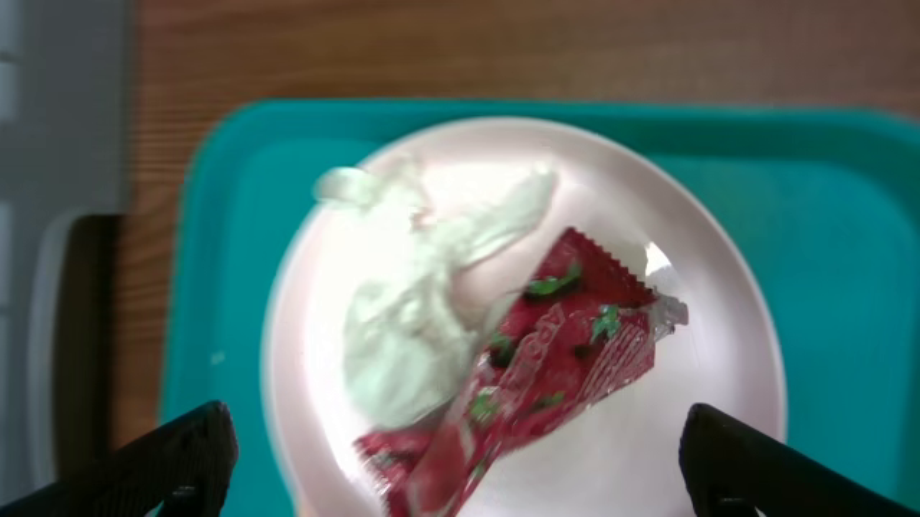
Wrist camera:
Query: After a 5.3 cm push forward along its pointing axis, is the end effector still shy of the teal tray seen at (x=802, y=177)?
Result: yes
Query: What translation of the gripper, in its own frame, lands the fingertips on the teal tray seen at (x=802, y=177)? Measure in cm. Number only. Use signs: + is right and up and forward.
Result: [11.1, 3.2, 7.5]
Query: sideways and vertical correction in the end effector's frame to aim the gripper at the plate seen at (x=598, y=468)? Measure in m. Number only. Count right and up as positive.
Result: [0.050, -0.065]
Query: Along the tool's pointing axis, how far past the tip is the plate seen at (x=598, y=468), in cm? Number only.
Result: 4.6
